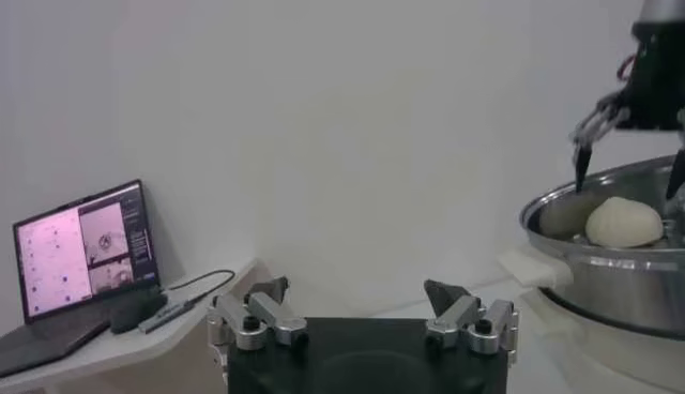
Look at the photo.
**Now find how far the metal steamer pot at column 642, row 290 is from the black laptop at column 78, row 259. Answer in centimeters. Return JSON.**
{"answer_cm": 106.5}

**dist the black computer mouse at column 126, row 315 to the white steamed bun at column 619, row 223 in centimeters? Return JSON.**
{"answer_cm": 74.9}

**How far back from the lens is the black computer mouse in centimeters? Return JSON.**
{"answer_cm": 59.6}

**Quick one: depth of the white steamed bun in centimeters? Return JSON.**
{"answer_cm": 43.6}

